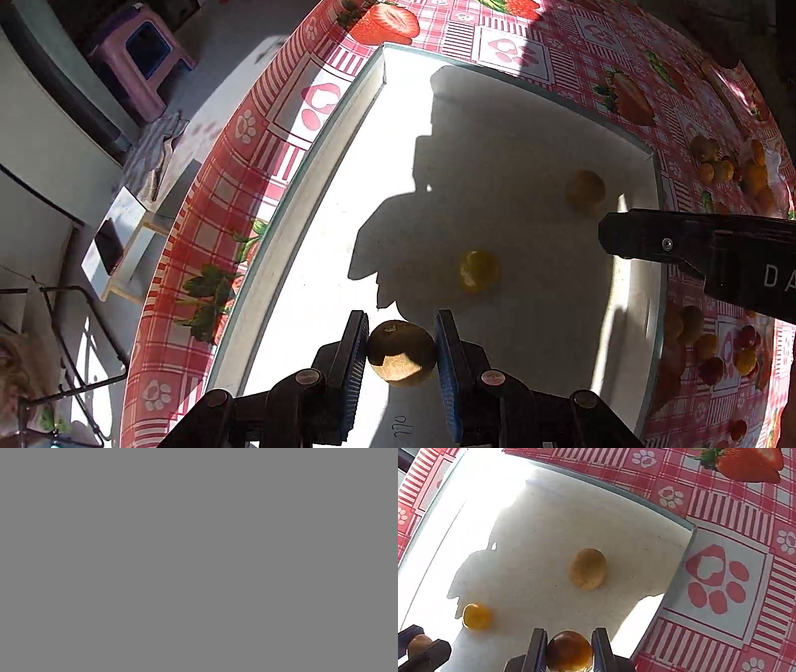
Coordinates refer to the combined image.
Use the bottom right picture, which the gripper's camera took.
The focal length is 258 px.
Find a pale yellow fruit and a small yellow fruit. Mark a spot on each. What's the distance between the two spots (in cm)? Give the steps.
Pale yellow fruit: pixel (588, 569), depth ~ 15.9 cm
Small yellow fruit: pixel (477, 616), depth ~ 18.2 cm
Offset across the image ~ 8.7 cm
Depth offset = 18.2 - 15.9 = 2.3 cm
Distance = sqrt(offset across the image**2 + depth offset**2) = sqrt(8.7**2 + 2.3**2) = 9.0 cm
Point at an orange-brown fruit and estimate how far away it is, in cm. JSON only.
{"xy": [570, 652], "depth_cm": 11.6}
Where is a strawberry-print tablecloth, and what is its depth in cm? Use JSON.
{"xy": [733, 579], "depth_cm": 14.5}
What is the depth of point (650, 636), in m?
0.156
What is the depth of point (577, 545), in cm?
18.5
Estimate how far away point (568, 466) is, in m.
0.209
